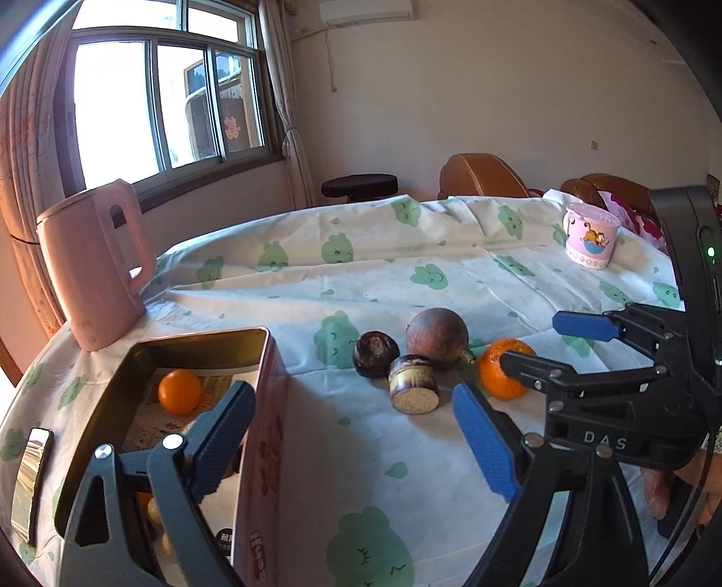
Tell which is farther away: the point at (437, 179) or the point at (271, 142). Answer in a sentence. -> I think the point at (437, 179).
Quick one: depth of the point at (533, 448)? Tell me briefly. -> About 0.06 m from the camera.
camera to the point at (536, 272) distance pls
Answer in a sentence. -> It's roughly 0.31 m from the lens.
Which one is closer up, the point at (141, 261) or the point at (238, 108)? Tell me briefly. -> the point at (141, 261)
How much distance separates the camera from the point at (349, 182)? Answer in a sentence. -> I'd say 1.97 m.
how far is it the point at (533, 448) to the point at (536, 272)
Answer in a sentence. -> It comes to 0.33 m.
